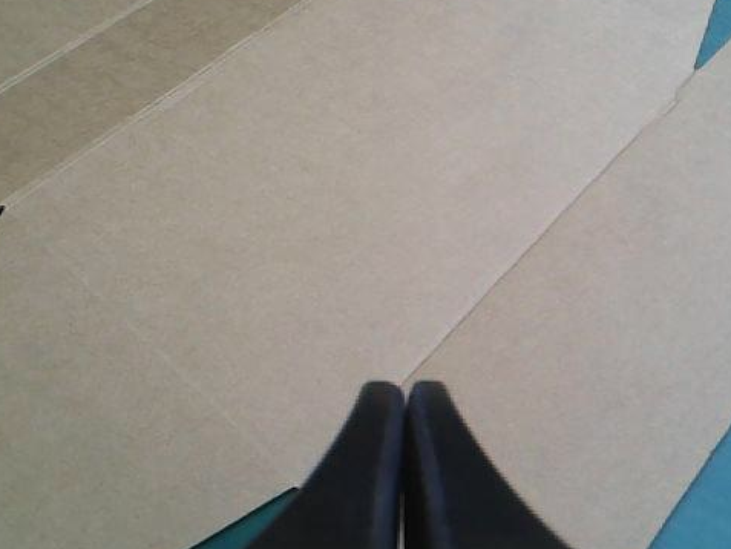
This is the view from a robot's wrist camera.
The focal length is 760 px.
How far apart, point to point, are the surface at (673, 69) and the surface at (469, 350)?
188mm

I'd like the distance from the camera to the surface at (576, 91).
362mm

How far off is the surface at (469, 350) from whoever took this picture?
290mm

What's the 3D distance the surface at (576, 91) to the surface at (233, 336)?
201mm

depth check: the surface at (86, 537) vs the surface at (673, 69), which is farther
the surface at (673, 69)

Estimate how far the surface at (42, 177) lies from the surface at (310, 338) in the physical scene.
159mm

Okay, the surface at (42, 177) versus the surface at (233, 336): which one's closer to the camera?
the surface at (233, 336)

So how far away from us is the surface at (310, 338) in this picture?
299mm

